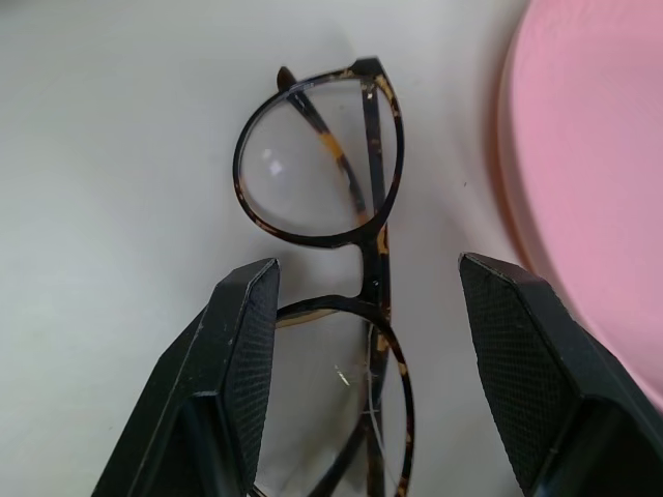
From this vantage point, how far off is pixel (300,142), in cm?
~12.8 cm
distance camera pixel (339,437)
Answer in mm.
~113 mm
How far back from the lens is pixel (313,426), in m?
~0.111 m
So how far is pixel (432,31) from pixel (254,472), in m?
~0.158 m
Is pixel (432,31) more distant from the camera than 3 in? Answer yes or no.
Yes
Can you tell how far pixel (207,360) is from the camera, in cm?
~6.4 cm
